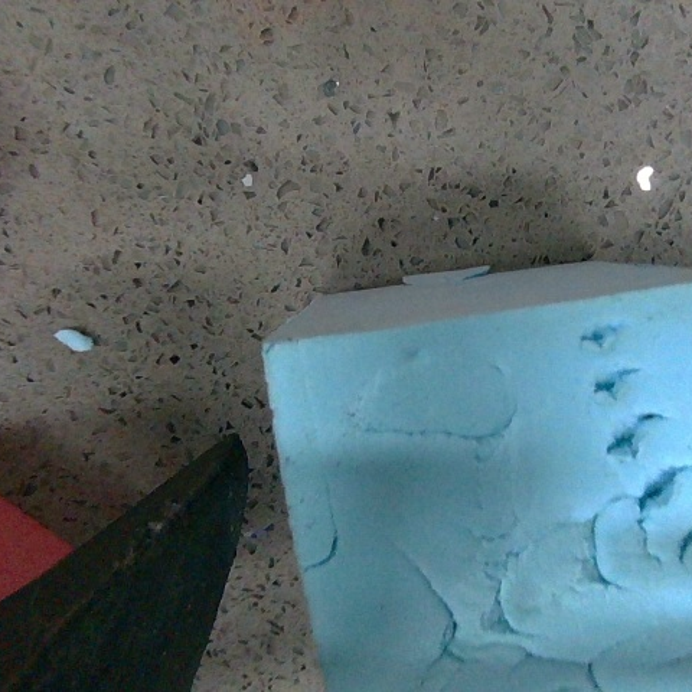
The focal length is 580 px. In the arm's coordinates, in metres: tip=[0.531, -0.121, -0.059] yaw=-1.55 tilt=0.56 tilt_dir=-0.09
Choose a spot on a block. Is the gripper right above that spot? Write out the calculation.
Block: pixel (522, 453)
Where the gripper would land: (488, 459)
Error right in the image ≈ -0.002 m
Error up in the image ≈ 0.005 m
Image right, in the arm's axes = (cos(yaw), sin(yaw)) = (cos(-1.55), sin(-1.55)) = (0.021, -1.000)
Image up, in the arm's axes = (-sin(yaw), cos(yaw)) = (1.000, 0.021)
Move = error right * image right + error up * image up = -0.002 * (0.021, -1.000) + 0.005 * (1.000, 0.021) = (0.005, 0.002) m
New position = tip + move = (0.531, -0.121) + (0.005, 0.002) = (0.536, -0.119) m
Length of the move = sqrt(0.005^2 + 0.002^2) = 0.005 m
Lined up (within 0.02 m)? 0.005 < 0.02, so yes
